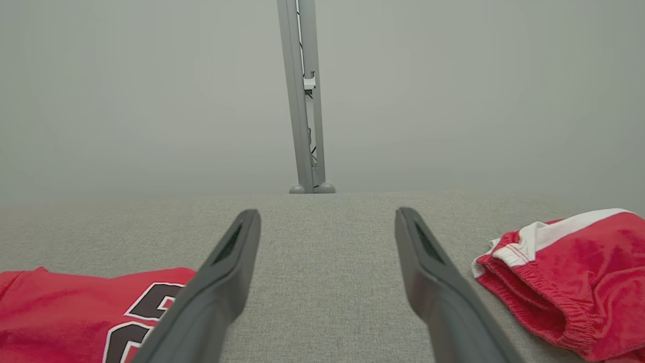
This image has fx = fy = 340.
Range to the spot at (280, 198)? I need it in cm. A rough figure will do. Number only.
52

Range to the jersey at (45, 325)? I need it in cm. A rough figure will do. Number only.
24

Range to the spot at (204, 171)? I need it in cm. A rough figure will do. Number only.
83

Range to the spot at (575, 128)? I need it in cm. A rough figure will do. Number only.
72

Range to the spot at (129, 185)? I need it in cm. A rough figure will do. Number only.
86

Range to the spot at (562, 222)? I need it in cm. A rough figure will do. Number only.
32

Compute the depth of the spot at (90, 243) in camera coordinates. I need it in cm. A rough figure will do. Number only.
42

